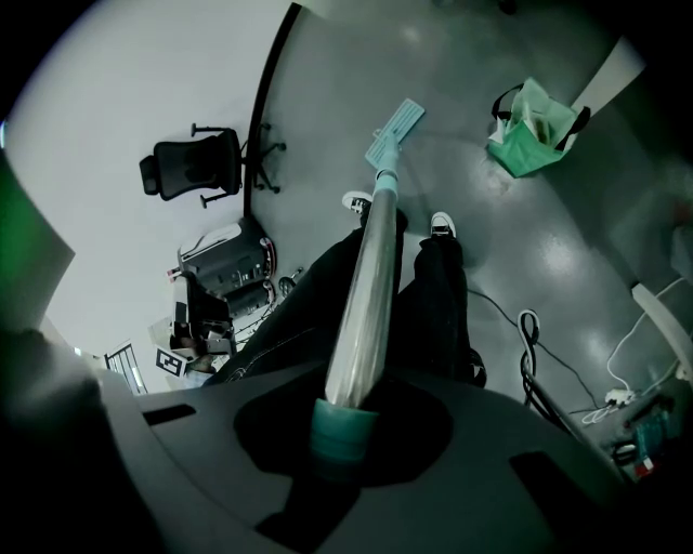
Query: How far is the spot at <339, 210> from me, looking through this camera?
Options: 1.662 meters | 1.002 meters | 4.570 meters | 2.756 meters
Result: 1.002 meters
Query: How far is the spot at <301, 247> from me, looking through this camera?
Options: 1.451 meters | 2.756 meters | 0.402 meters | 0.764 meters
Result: 1.451 meters
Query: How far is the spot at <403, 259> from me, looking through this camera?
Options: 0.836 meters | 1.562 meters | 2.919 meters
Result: 0.836 meters
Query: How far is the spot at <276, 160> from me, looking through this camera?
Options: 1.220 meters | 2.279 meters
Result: 1.220 meters
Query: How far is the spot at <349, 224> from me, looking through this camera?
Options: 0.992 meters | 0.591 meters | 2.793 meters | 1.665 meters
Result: 0.992 meters
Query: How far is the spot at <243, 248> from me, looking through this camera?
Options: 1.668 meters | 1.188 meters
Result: 1.668 meters
